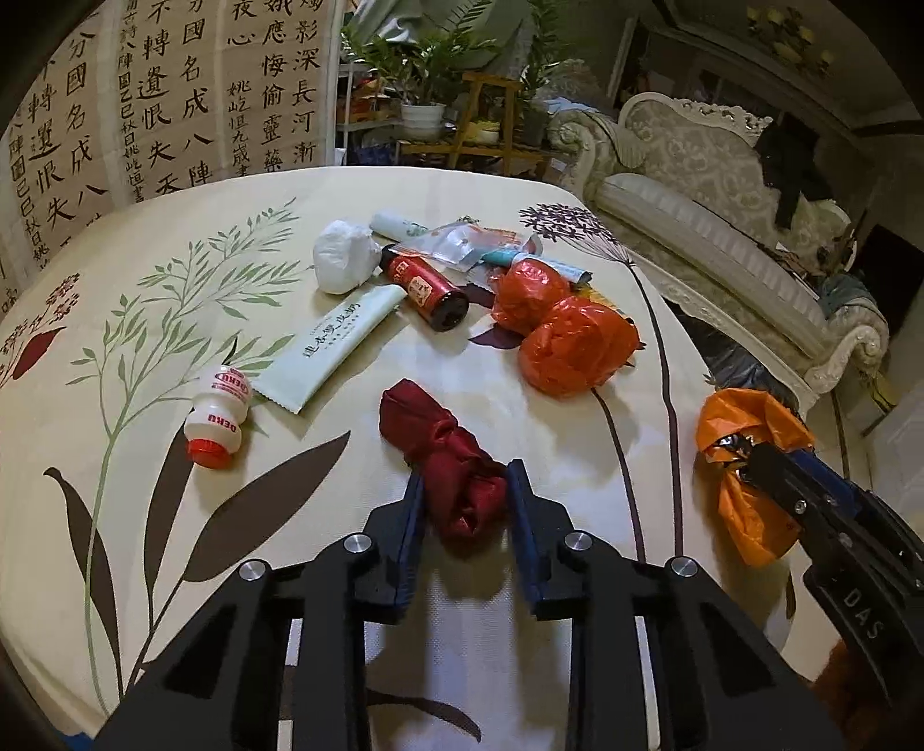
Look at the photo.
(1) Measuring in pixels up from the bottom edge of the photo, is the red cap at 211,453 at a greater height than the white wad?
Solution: no
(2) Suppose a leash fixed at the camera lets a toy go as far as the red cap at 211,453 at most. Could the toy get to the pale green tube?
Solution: no
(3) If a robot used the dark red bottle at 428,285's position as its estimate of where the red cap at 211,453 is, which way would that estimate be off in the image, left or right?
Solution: right
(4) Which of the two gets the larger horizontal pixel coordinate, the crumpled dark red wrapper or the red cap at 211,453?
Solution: the crumpled dark red wrapper
